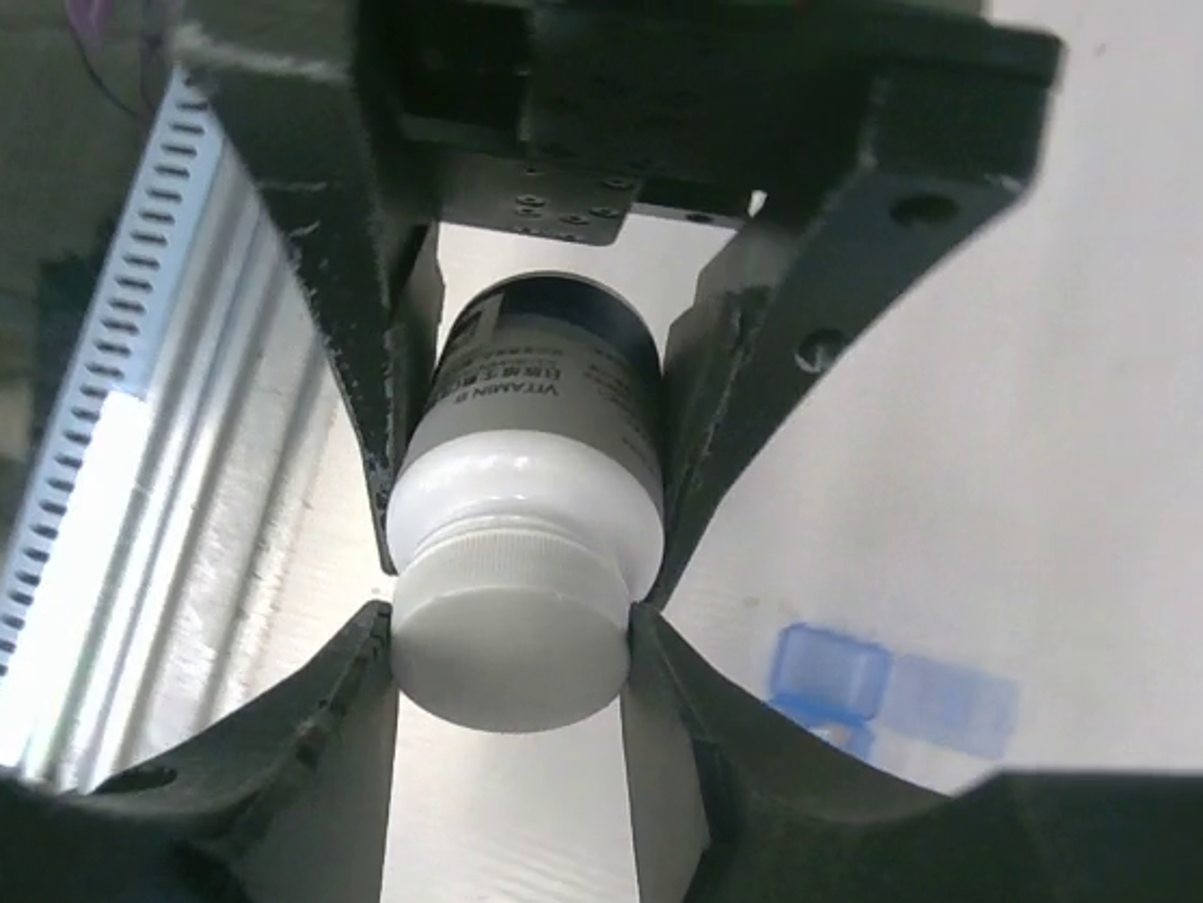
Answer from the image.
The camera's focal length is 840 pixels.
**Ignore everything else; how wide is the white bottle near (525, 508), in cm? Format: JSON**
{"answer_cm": 4.7}

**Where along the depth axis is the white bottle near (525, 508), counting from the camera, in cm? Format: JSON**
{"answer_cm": 13.6}

